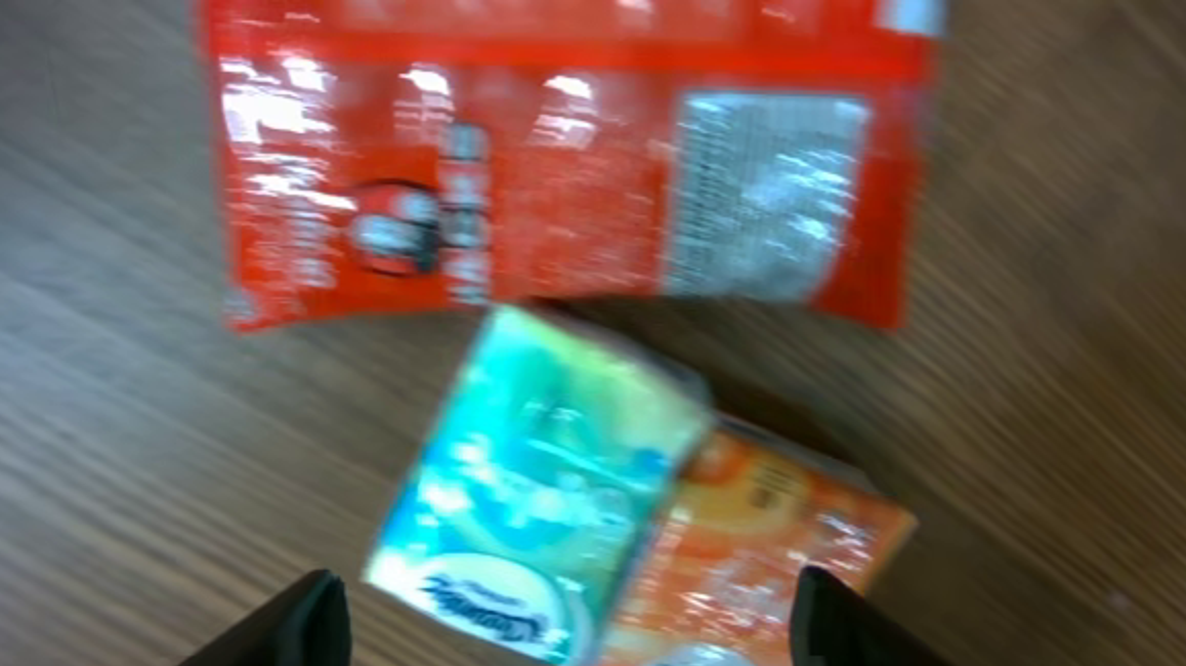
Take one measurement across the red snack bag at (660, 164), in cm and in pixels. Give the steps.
Physical span ≈ 12.4 cm
Endpoints: (224, 164), (918, 164)
Apparent span = 918 - 224 = 694 px
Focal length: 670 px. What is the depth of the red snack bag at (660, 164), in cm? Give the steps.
Depth = focal length × physical span / apparent span = 670 × 12.4 / 694 = 12.0 cm
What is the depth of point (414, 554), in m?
0.142
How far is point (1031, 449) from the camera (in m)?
0.176
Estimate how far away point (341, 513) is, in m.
0.173
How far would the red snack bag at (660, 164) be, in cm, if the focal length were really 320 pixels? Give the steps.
Depth = focal length × physical span / apparent span = 320 × 12.4 / 694 = 5.7 cm
